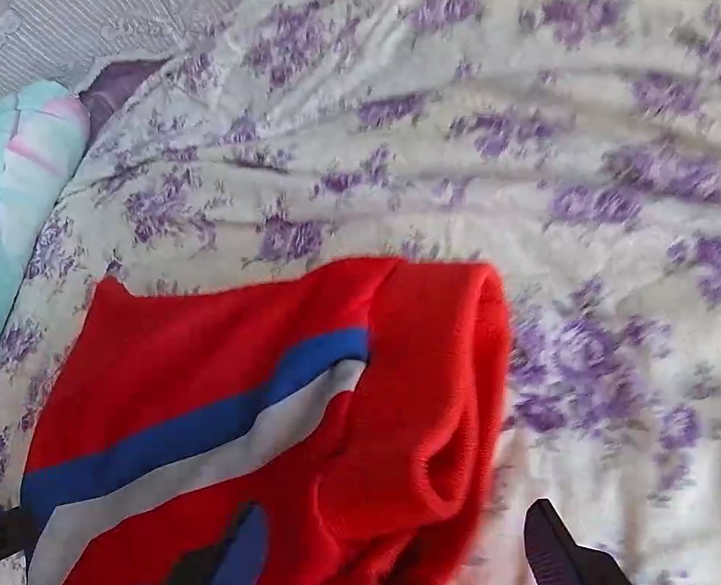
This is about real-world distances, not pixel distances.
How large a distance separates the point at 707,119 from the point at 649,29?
0.056 metres

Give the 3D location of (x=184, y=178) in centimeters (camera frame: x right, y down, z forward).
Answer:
(-12.2, -8.3, 30.4)

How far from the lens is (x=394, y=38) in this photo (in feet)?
0.800

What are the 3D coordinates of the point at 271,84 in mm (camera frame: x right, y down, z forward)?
(-62, -146, 297)

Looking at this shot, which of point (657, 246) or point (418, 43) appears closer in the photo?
point (657, 246)

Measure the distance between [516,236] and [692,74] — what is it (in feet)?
0.449

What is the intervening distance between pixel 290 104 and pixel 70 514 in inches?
10.39

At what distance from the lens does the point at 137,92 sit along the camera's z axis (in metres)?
0.403

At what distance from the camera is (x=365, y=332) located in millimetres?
140

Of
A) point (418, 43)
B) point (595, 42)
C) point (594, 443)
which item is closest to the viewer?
point (594, 443)

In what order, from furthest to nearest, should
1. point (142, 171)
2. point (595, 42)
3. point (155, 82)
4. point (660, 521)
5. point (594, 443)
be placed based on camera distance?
1. point (155, 82)
2. point (142, 171)
3. point (595, 42)
4. point (594, 443)
5. point (660, 521)

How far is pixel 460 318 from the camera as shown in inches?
4.97

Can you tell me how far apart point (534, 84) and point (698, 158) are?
9.1 centimetres

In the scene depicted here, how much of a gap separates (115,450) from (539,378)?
0.593 ft

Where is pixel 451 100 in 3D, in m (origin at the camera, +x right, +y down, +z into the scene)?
(0.047, -0.109, 0.241)

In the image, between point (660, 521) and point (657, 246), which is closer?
point (660, 521)

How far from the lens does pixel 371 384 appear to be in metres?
0.127

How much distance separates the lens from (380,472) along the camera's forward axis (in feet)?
0.343

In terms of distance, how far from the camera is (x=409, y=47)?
24.0 centimetres

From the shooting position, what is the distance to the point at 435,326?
0.128m

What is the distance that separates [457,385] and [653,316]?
0.373 feet

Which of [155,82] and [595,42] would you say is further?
[155,82]

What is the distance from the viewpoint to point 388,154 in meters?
0.245
